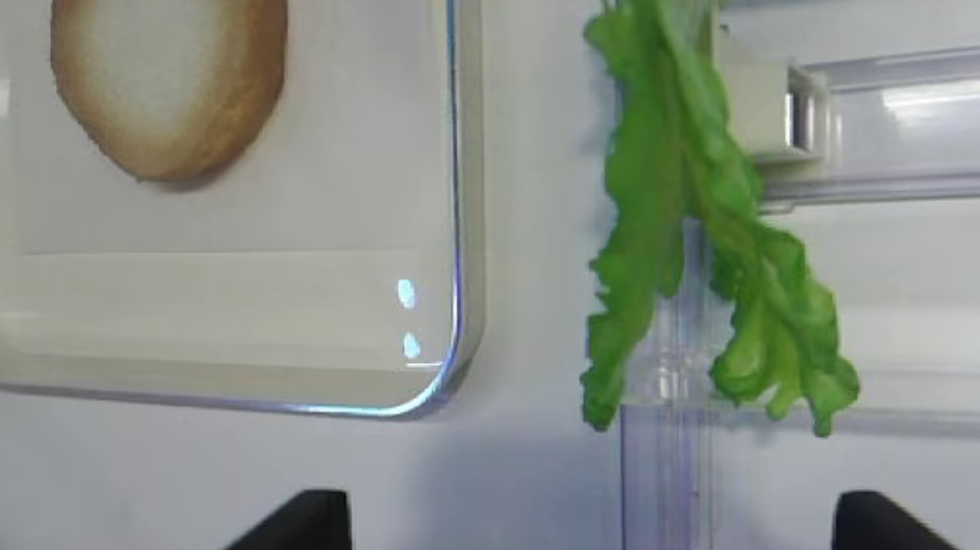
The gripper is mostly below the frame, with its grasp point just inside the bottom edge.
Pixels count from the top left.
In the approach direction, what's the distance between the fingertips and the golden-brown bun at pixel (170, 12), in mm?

224

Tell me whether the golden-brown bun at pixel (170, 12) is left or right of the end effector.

left

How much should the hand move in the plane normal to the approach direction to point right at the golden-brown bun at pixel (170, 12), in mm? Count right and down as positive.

[-137, -54]

